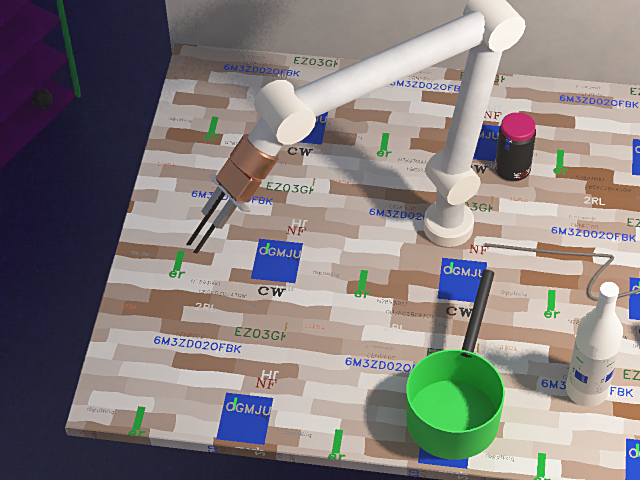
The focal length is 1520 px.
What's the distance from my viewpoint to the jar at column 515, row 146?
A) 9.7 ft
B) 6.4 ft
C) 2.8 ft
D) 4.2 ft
A
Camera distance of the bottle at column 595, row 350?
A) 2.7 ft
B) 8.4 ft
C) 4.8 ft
B
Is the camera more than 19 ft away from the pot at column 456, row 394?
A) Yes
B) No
B
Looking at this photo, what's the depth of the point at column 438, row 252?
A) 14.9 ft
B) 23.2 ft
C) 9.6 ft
C
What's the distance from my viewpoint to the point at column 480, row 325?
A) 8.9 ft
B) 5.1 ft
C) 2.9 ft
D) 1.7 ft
A
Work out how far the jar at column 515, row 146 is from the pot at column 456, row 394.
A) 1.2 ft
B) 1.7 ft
B
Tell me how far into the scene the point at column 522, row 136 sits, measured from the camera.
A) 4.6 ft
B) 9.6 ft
B
